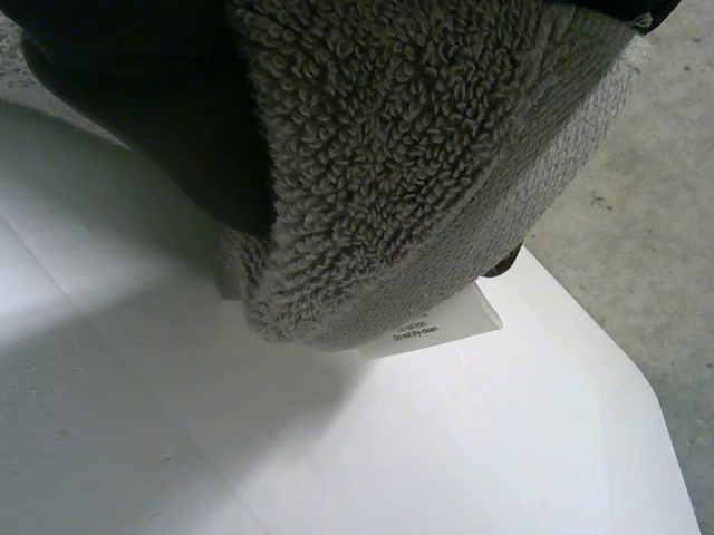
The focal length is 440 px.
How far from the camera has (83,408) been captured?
0.128 m

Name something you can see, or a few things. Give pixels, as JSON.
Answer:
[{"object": "white care label", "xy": [431, 326]}]

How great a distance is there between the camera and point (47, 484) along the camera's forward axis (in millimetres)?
113

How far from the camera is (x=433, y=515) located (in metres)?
0.187

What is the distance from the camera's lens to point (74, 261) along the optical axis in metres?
0.150

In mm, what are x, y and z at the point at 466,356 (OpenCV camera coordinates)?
(74, 60, 287)

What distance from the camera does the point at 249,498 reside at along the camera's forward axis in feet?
0.469

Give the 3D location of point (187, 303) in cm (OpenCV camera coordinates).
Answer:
(-6.4, 1.6, 17.1)

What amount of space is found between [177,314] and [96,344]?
3.1cm

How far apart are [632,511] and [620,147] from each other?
0.400m

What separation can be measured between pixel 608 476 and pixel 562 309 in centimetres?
22.7

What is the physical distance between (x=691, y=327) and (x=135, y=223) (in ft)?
2.118

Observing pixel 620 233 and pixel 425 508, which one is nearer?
pixel 425 508

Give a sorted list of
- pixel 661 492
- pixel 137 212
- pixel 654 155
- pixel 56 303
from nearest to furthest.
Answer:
1. pixel 56 303
2. pixel 137 212
3. pixel 661 492
4. pixel 654 155

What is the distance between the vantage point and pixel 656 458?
0.421 m

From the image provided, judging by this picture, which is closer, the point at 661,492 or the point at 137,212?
the point at 137,212

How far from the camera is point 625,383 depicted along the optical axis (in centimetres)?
50.1

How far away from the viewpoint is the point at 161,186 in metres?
0.195
